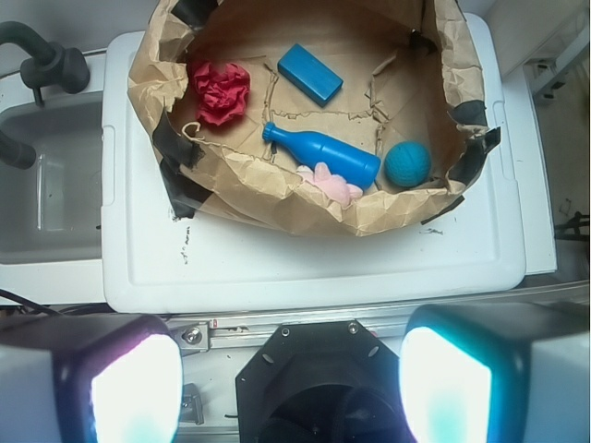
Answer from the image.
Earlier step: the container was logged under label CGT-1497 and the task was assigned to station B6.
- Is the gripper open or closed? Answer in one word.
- Open
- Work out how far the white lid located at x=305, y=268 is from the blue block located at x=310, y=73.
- 19.5cm
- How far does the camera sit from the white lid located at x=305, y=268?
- 29.4cm
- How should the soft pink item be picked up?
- Pinch it gently.
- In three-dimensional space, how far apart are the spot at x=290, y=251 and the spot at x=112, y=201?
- 18.7cm
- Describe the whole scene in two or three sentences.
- A container of crinkled brown paper with black tape on its edges sits on a white plastic surface and holds a blue block, a blue bottle shape, a blue-green ball, a crumpled red item and a soft pink item. To the left is a grey sink with a dark faucet. Two gripper fingers with bright, glowing areas reach in from the bottom of the view.
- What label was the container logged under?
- The container was logged under label CGT-1497.
